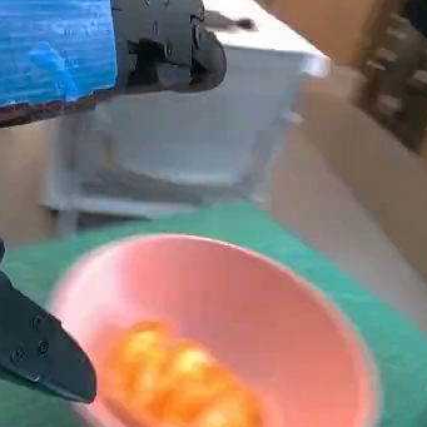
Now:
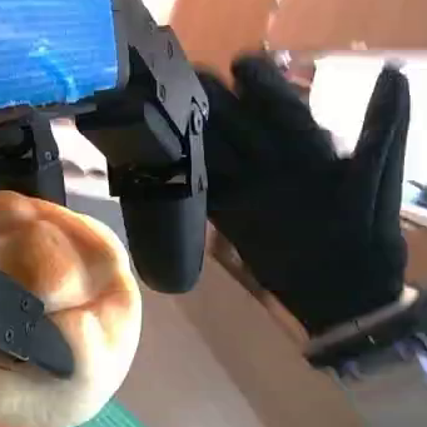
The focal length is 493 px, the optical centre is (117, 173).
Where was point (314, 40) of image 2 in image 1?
out of view
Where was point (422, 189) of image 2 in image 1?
out of view
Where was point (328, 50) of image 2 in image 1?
out of view
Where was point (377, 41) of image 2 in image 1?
out of view
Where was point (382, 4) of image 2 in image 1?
out of view
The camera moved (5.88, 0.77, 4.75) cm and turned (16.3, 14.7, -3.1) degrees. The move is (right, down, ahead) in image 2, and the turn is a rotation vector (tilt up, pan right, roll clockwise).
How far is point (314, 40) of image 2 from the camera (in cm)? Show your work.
Match in image 1: out of view, so can't triangulate
Depth ≈ 288.0 cm
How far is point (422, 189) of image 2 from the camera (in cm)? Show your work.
Match in image 1: out of view, so can't triangulate
Depth ≈ 233.9 cm
